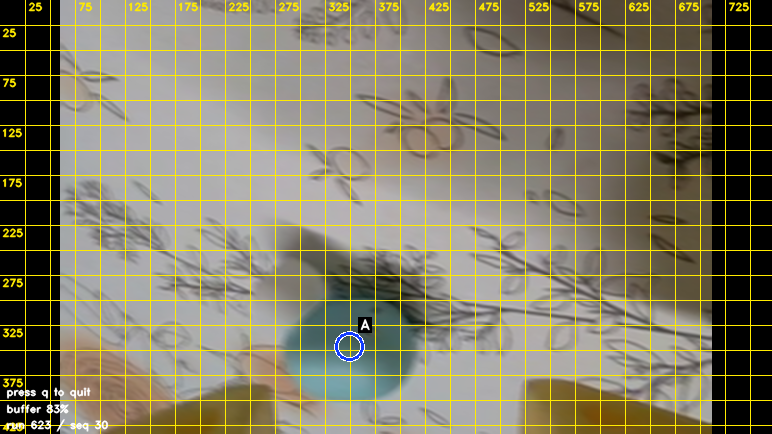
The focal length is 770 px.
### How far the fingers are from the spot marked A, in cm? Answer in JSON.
{"result_cm": 2.3}

